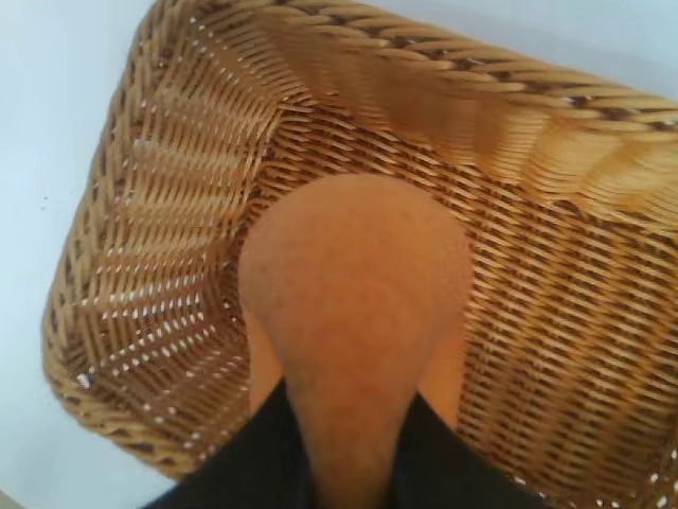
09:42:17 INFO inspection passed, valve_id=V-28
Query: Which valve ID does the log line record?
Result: The log line records valve ID V-28.
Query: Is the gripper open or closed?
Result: It looks closed.
Query: How far from the camera would you say pixel (509,295) is (cm)? Digits only.
Result: 24.5
Query: From the camera's viewpoint, is pixel (462,103) closer in than the basket @ (160,212)? Write 1 for yes and 0 for no.
Result: 1
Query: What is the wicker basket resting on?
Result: The wicker basket is on a pale, whitish surface.
Query: what's the gap in depth from pixel (68,368) to pixel (455,18)
(Unit: cm) Digits only.
Result: 3.5
Query: Length of the straight line joining the basket @ (160,212) and pixel (68,368) (cm)? Digits only.
Result: 7.5
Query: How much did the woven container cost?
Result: I can't tell its price from the photo.
